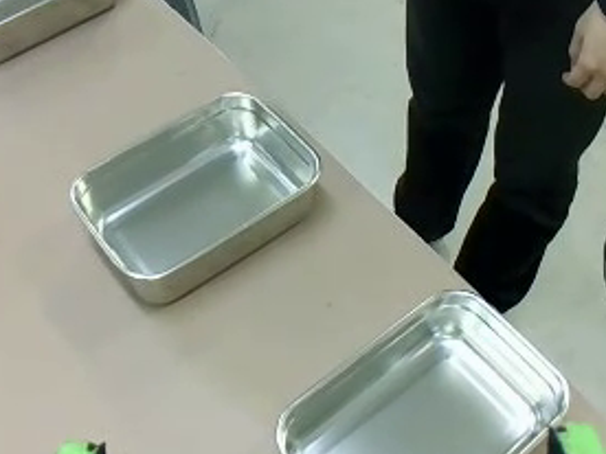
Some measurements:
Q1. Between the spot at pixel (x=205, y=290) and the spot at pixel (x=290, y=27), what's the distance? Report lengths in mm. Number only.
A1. 1661

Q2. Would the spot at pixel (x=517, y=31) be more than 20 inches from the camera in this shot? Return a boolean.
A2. True

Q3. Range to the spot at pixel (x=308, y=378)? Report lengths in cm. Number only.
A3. 58.5

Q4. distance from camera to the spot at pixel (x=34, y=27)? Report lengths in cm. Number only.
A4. 77.9

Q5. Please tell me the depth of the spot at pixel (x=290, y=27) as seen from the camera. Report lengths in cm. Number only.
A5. 217.6

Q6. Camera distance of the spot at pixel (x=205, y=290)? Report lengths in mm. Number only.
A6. 631

